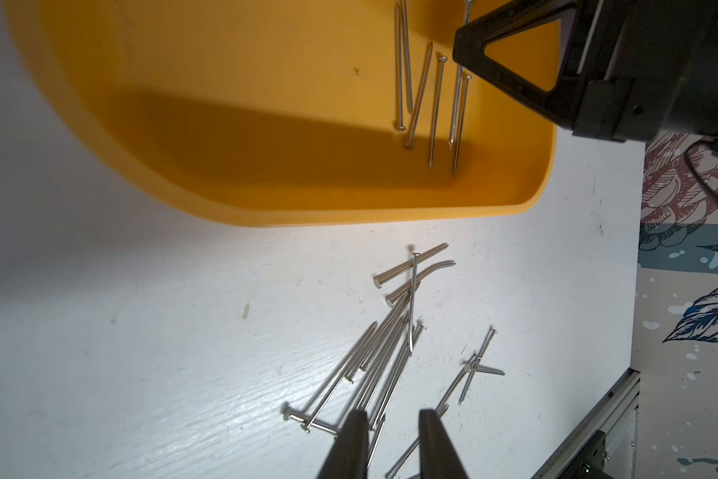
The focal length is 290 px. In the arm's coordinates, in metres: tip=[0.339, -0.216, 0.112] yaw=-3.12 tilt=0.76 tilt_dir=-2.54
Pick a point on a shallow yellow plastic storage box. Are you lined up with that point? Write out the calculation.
Shallow yellow plastic storage box: at (231, 100)
Where the gripper would land if lowered vertically: (293, 336)
Gap right in the image ≈ -0.028 m
Gap up in the image ≈ 0.116 m
Image right, in the arm's axes = (cos(yaw), sin(yaw)) = (cos(-3.12), sin(-3.12)) = (-1.000, -0.022)
Image up, in the arm's axes = (-sin(yaw), cos(yaw)) = (0.022, -1.000)
Move = gap right × image right + gap up × image up = -0.028 × (-1.000, -0.022) + 0.116 × (0.022, -1.000) = (0.031, -0.115) m
Target = tip + move = (0.339, -0.216) + (0.031, -0.115) = (0.370, -0.331) m
Length of the move = √(0.031² + (-0.115)²) = 0.119 m
Lined up (within 0.02 m)? 0.119 ≥ 0.02, so no
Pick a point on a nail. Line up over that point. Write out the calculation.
Nail: at (414, 118)
Where the gripper would land if lowered vertically: (293, 336)
Gap right in the image ≈ 0.086 m
Gap up in the image ≈ 0.130 m
Image right, in the arm's axes = (cos(yaw), sin(yaw)) = (cos(-3.12), sin(-3.12)) = (-1.000, -0.022)
Image up, in the arm's axes = (-sin(yaw), cos(yaw)) = (0.022, -1.000)
Move = gap right × image right + gap up × image up = 0.086 × (-1.000, -0.022) + 0.130 × (0.022, -1.000) = (-0.083, -0.132) m
Target = tip + move = (0.339, -0.216) + (-0.083, -0.132) = (0.256, -0.348) m
Length of the move = √((-0.083)² + (-0.132)²) = 0.156 m
Lined up to begin with (within 0.02 m)? 0.156 ≥ 0.02, so no
